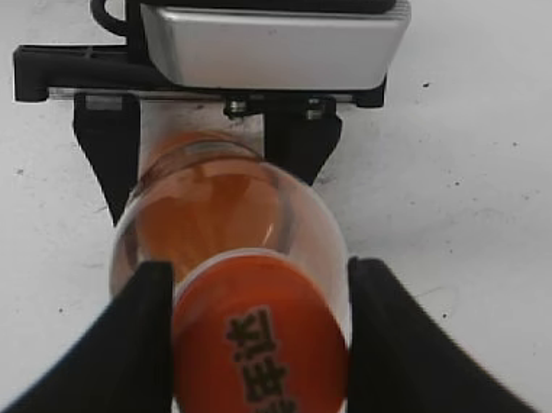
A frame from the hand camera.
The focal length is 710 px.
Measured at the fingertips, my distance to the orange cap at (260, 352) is 2 centimetres.
